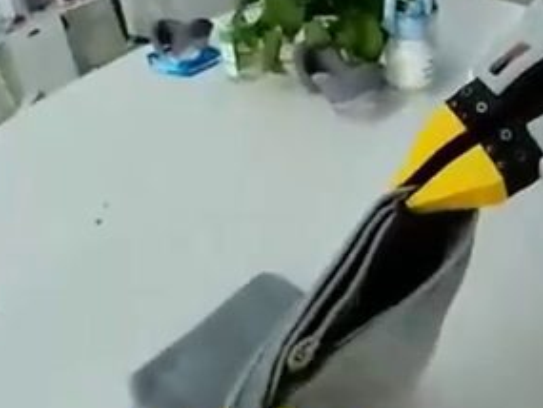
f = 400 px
Question: Please determine whether the point at (46, 46) is closer to the camera than the small bottle located at (410, 33).
Options: No | Yes
Answer: No

Question: Please determine whether the point at (84, 248) is closer to the camera than the towel located at (336, 319).
Options: Yes | No
Answer: No

Question: Please determine whether the point at (395, 220) is closer to the camera than the point at (536, 267).
Options: Yes | No
Answer: Yes

Question: Please determine whether the point at (124, 307) is closer to the camera than the point at (406, 224).
Options: Yes | No
Answer: No

Question: please estimate depth for the point at (54, 285)
Options: 0.23 metres | 0.13 metres | 0.43 metres
Answer: 0.43 metres

Question: Please determine how far apart the small bottle located at (410, 33) and the towel located at (336, 319) are.
Options: 0.63 metres | 0.30 metres
Answer: 0.63 metres

